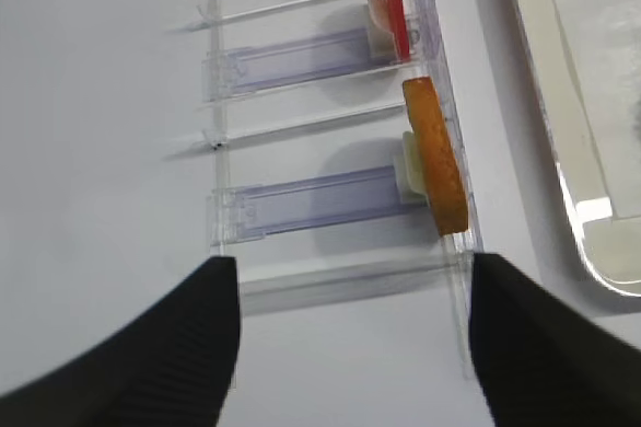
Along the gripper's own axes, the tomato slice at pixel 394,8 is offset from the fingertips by 1.2 inches to the right, 1.6 inches up and 10.2 inches forward.
